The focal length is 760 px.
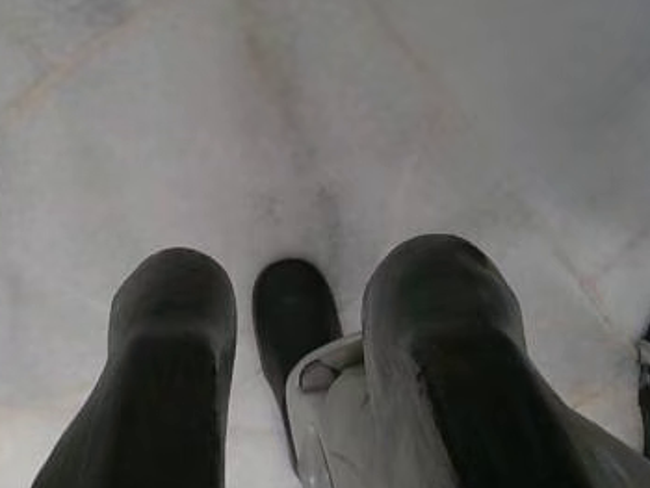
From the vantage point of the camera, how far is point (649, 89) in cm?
64.6

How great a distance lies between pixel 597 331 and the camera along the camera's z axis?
2.111 ft

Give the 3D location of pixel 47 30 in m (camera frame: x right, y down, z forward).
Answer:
(-0.227, -0.175, 0.600)

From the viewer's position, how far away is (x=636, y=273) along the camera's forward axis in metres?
0.646

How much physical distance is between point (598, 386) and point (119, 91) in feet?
1.514

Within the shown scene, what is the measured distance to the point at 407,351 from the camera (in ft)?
0.259

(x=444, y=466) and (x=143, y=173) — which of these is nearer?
(x=444, y=466)

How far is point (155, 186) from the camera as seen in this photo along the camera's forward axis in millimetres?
609

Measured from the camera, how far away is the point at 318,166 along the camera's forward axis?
62.0cm

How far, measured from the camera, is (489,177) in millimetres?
633

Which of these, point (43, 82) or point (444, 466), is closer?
point (444, 466)

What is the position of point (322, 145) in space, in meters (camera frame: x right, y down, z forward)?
(-0.004, -0.080, 0.620)

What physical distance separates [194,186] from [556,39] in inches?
12.51

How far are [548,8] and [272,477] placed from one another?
447 mm

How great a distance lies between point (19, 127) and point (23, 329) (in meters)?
0.167

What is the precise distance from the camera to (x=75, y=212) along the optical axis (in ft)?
1.982

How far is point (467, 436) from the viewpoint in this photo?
0.067 metres

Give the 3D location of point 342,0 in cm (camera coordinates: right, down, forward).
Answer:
(1.3, -19.7, 62.1)

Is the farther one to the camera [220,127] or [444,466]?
[220,127]

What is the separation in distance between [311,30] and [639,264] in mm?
329

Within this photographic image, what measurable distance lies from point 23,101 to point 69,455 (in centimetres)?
59.2
